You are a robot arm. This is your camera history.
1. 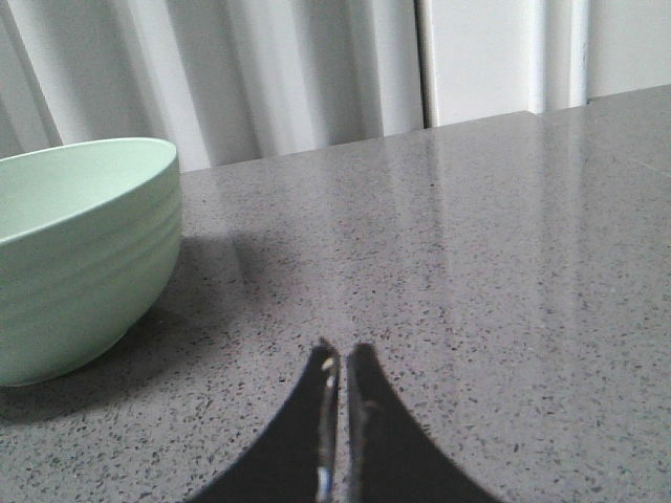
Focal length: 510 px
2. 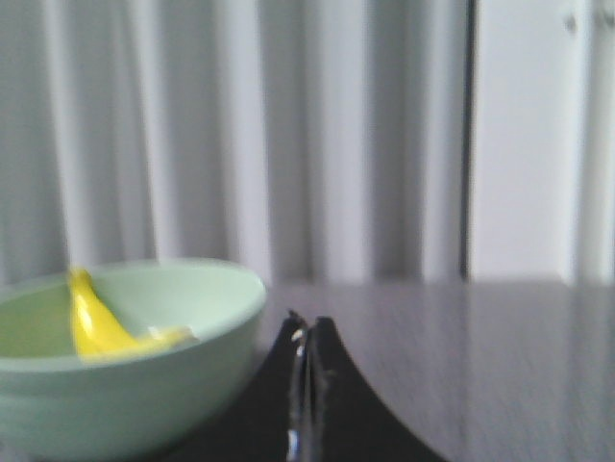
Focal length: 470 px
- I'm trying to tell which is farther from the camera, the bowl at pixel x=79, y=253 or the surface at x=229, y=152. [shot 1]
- That would be the surface at x=229, y=152.
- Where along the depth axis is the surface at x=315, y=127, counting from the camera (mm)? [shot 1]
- 627 mm.
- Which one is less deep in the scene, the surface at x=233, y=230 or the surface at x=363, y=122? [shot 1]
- The surface at x=233, y=230 is in front.
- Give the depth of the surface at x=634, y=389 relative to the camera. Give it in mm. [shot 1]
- 212 mm, roughly.
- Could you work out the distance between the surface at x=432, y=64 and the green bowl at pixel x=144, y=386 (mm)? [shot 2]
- 525 mm
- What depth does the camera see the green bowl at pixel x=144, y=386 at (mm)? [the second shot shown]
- It's 243 mm away.
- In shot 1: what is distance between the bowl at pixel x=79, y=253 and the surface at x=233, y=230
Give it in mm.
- About 214 mm.
